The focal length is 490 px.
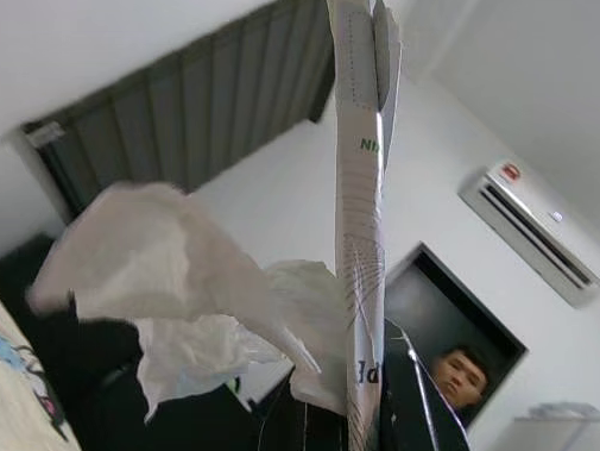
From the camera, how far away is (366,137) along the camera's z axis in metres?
0.101

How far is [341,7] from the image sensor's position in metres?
0.117

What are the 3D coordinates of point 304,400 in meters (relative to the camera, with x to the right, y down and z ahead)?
(0.001, 0.027, 0.074)

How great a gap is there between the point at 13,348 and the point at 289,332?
1.043m

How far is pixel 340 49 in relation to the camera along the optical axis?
11.8cm

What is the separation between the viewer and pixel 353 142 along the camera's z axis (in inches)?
3.97

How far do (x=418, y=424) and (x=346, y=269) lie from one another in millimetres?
27

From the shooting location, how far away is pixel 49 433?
32.46 inches

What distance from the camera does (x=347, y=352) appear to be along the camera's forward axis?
7.7cm

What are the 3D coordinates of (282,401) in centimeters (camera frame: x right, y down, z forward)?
(-0.3, 2.8, 7.7)

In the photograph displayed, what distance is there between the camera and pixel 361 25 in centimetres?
11.7

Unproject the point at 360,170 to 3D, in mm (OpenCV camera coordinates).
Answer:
(12, -11, 95)

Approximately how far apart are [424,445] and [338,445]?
12 mm

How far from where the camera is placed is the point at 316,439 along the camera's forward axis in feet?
0.230

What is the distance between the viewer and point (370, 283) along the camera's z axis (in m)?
0.082
